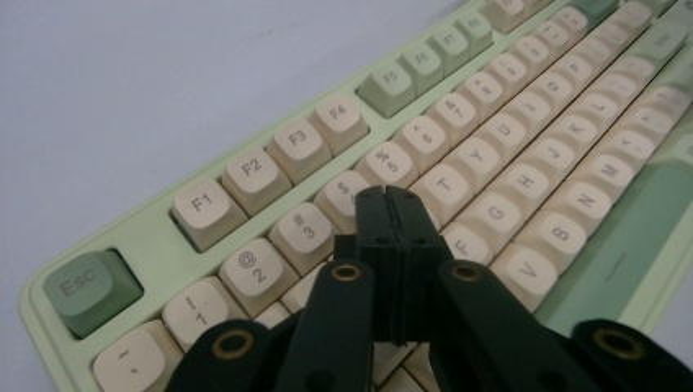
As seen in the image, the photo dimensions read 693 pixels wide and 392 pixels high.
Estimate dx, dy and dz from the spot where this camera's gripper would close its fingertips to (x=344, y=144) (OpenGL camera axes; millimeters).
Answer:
(-11, 27, -19)

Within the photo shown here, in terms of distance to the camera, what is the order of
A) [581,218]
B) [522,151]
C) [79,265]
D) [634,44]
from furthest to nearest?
[634,44] → [522,151] → [581,218] → [79,265]

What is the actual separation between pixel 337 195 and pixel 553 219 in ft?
0.242

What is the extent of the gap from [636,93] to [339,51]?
0.492 feet

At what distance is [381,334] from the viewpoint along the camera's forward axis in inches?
2.99

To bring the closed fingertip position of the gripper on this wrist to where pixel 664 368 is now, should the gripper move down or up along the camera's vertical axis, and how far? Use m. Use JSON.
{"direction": "down", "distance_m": 0.018}

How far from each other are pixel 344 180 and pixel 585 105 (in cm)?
11.2

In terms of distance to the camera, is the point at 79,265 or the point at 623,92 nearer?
the point at 79,265

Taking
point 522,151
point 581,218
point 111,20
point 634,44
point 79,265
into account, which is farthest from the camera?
point 111,20

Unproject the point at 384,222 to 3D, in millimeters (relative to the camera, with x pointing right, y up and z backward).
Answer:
(9, -6, -82)

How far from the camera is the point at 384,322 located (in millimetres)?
76

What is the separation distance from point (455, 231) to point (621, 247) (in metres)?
0.055

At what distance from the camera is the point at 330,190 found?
117mm

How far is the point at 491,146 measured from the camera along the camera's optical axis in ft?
0.441

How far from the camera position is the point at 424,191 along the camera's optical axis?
4.82 inches

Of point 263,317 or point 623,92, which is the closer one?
point 263,317

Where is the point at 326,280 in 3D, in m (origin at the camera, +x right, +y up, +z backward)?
(-0.004, -0.016, -0.068)

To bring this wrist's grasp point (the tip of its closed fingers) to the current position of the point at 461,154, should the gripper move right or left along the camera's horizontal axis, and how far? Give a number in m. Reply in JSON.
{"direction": "right", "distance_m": 0.033}

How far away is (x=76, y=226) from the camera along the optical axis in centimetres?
14.7

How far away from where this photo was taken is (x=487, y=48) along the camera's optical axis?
170 millimetres

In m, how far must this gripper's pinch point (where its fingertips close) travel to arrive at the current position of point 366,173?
0.018

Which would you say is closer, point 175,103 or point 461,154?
point 461,154

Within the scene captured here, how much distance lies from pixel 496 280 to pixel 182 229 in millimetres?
96

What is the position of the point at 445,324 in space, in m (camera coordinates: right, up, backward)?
(0.018, -0.024, -0.065)

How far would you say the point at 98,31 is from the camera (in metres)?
0.215

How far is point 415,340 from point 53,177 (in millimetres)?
174

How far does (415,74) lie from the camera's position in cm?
14.7
